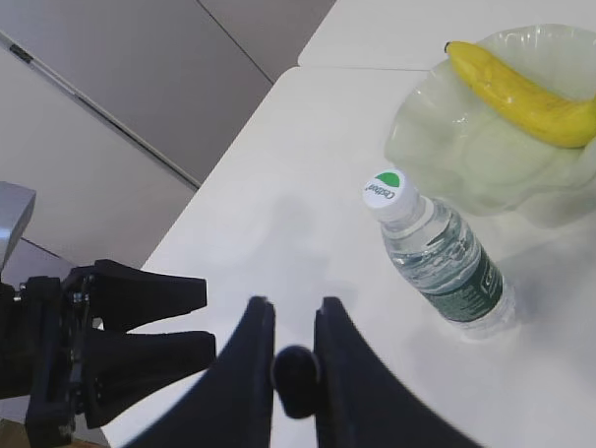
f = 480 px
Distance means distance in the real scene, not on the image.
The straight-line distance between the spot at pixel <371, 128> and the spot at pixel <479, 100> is 15.1 centimeters.
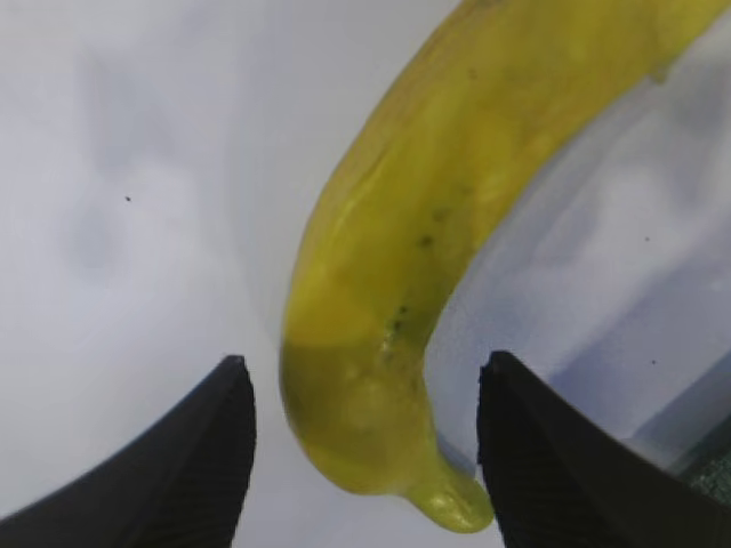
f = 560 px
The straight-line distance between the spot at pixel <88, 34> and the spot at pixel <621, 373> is 16.5 centimeters.
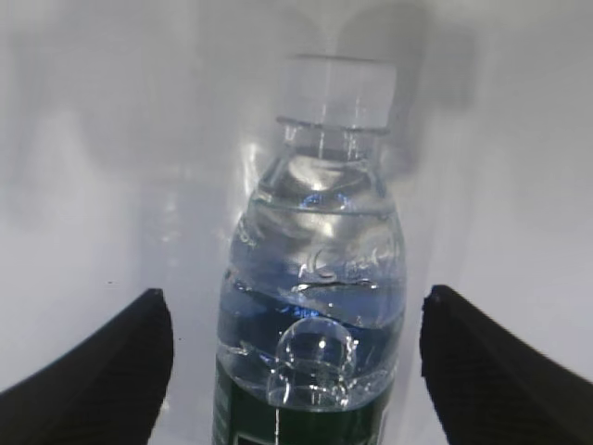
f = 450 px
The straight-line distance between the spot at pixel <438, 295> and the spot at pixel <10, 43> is 15.7 centimeters.
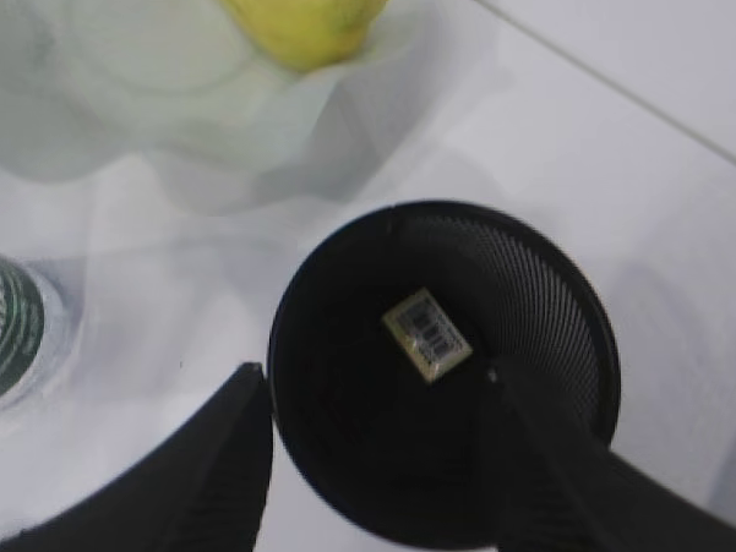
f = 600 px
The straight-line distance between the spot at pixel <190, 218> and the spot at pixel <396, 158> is 9.3 centimeters.
